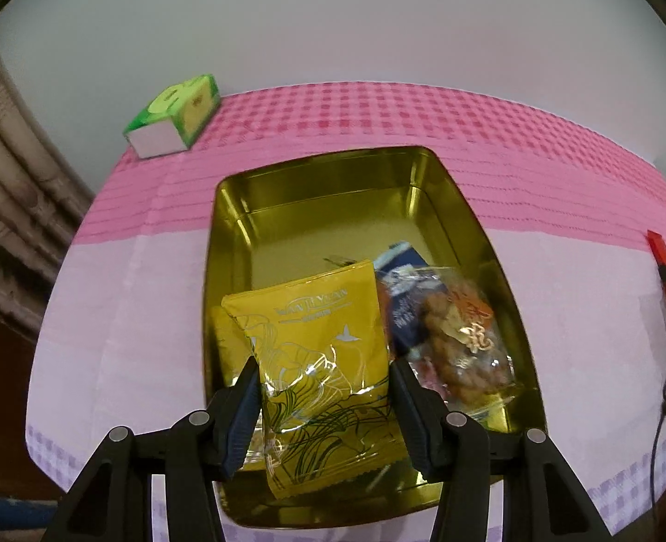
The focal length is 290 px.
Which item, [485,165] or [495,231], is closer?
[495,231]

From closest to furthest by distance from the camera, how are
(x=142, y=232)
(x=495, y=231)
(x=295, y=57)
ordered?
(x=495, y=231)
(x=142, y=232)
(x=295, y=57)

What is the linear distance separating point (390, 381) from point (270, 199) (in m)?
0.19

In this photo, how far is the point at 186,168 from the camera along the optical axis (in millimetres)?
301

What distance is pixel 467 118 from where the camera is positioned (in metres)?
0.32

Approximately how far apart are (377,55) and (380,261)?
35.8 centimetres

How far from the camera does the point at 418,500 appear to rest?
0.13 metres

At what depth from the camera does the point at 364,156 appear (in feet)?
0.70

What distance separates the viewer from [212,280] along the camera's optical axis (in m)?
0.17

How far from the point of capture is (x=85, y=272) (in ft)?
0.78

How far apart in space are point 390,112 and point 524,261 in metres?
0.25

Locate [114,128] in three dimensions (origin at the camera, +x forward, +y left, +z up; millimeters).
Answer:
(420, 463, 318)

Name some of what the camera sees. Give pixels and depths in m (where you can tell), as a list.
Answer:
- yellow packet (320, 369)
- gold tin (478, 234): 0.169 m

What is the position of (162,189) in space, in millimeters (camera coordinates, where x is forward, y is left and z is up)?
(286, 201, 100)

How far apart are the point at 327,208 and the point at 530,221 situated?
0.20m

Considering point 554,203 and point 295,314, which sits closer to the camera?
point 295,314

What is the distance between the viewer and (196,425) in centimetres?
6.7
